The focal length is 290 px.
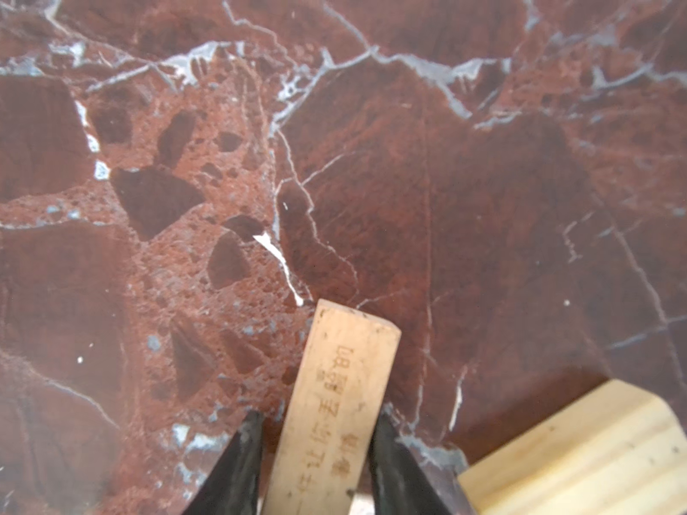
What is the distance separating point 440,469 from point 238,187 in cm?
11.2

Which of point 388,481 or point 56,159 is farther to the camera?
point 56,159

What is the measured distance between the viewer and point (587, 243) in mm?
105

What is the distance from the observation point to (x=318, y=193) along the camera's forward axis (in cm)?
9.9

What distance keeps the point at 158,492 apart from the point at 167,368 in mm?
40

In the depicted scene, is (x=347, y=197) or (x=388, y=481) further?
(x=347, y=197)

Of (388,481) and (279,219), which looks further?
(279,219)

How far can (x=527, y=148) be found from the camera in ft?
0.34

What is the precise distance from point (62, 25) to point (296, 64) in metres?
0.08

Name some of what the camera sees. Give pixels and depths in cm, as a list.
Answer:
- stamped pale bar (338, 370): 8.3 cm

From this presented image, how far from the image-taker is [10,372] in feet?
0.29

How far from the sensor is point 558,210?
10.5 cm

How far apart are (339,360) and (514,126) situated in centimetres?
9.2

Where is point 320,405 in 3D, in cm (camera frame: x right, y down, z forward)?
(-0.7, 3.9, 8.2)

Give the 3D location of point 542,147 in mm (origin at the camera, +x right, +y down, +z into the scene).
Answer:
(65, -34, 105)

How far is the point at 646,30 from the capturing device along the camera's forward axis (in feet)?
0.35

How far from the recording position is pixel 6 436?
0.09 metres

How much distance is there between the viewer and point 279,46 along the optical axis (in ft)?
0.32
